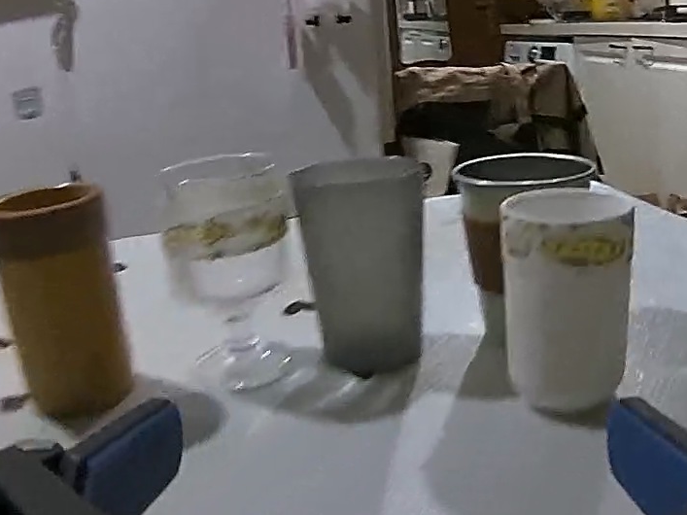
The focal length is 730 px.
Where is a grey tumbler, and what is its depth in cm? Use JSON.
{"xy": [361, 208], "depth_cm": 37.8}
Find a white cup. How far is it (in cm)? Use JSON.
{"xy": [566, 243], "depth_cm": 31.0}
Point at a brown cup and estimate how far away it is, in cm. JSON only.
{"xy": [43, 234], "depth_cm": 33.7}
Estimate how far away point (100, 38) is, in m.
1.189
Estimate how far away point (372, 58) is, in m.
1.323
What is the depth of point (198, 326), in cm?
48.7
